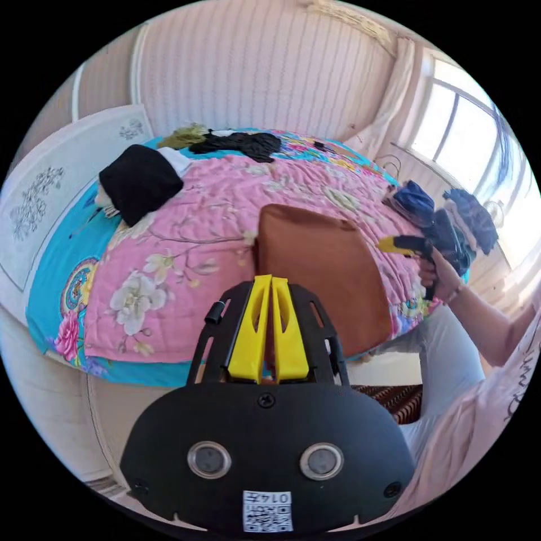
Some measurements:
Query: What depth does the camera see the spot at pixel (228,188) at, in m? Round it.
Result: That's 0.45 m.
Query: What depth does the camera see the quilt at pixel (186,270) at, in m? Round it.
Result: That's 0.28 m.
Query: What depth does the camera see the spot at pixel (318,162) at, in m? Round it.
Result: That's 0.75 m.
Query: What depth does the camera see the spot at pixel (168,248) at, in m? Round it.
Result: That's 0.29 m.
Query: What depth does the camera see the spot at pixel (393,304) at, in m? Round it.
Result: That's 0.33 m.
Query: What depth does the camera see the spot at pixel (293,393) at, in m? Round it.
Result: That's 0.05 m.
